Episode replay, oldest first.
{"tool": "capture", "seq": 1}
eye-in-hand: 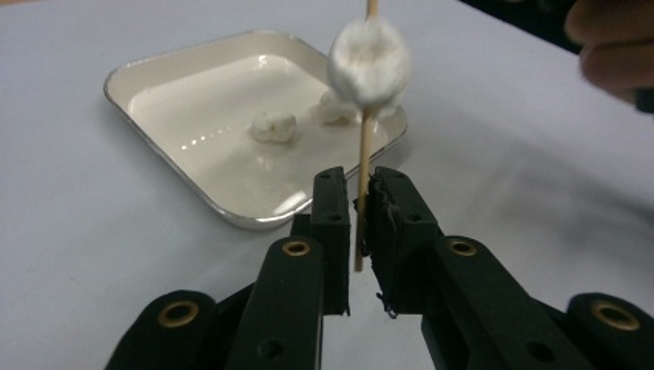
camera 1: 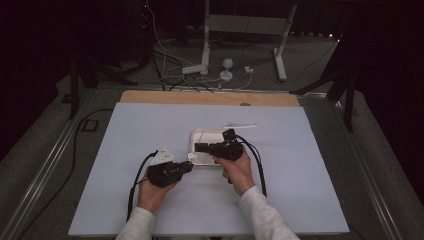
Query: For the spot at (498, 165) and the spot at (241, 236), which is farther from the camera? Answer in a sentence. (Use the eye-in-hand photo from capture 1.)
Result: It's the spot at (498, 165).
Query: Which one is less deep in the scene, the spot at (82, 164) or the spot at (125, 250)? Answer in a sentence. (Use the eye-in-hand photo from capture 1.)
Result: The spot at (125, 250) is closer to the camera.
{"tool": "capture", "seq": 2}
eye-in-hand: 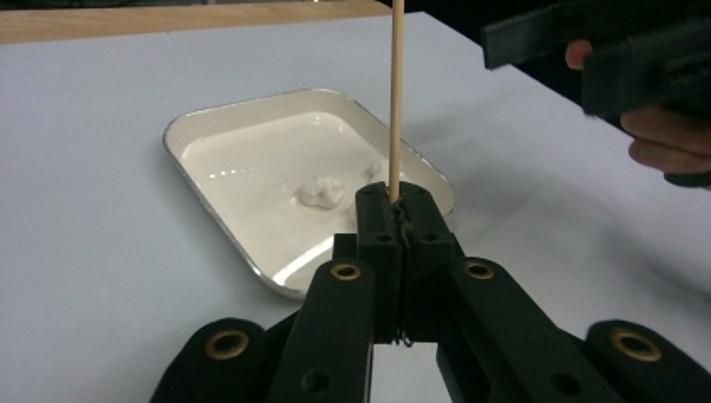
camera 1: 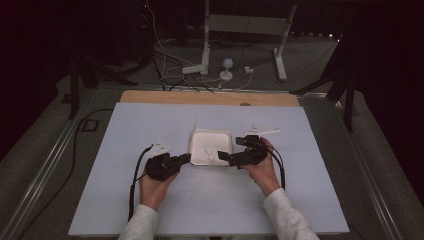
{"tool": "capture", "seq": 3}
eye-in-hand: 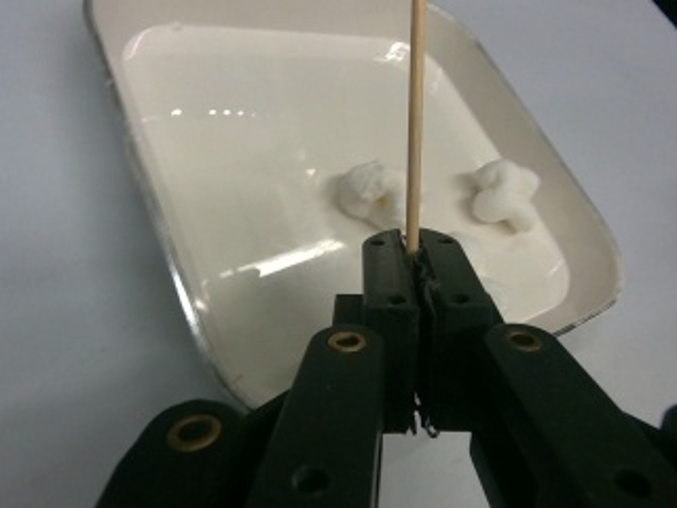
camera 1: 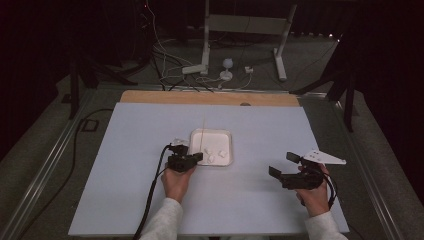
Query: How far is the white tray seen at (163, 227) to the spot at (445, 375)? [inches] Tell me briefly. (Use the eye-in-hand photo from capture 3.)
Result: Best guess: 2.6 inches.
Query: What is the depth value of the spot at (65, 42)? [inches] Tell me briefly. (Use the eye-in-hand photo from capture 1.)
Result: 9.4 inches or so.
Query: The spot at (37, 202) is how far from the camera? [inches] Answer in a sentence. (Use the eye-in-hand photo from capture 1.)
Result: That's 6.2 inches.
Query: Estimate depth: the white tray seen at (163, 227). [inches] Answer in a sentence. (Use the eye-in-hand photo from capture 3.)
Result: Its depth is about 4.0 inches.
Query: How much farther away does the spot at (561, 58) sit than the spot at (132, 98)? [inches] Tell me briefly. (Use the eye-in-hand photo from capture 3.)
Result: 5.3 inches more distance.
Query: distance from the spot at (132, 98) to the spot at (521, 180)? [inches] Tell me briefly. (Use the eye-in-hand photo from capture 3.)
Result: Estimated: 5.0 inches.
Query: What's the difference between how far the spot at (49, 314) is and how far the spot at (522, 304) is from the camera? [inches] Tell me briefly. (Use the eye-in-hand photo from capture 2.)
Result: Looks like 3.4 inches.
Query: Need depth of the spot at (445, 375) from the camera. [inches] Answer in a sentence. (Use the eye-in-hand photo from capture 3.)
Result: The camera is 3.1 inches from the spot at (445, 375).
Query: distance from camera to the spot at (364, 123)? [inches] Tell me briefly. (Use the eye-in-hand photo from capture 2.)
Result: 11.3 inches or so.
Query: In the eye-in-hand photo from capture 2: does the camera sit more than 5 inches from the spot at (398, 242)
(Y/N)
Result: N.
